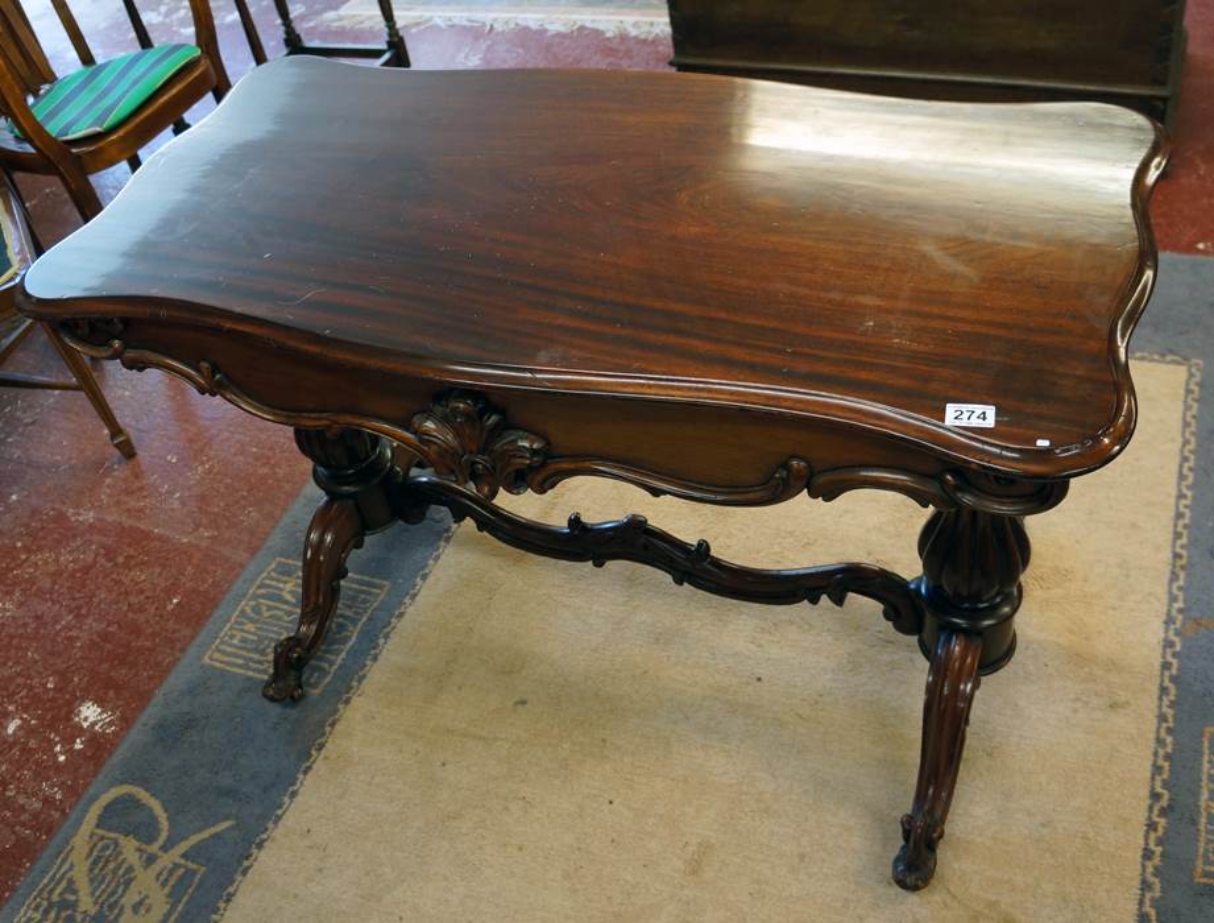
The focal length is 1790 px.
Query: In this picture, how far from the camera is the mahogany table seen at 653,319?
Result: About 1.902m.
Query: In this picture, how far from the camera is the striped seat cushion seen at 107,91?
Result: About 3.136m.
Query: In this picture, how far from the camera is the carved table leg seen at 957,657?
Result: About 2.147m.
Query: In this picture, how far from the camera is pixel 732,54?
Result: About 3.558m.
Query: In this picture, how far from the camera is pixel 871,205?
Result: About 2.019m.
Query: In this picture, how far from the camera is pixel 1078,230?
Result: About 1.950m.
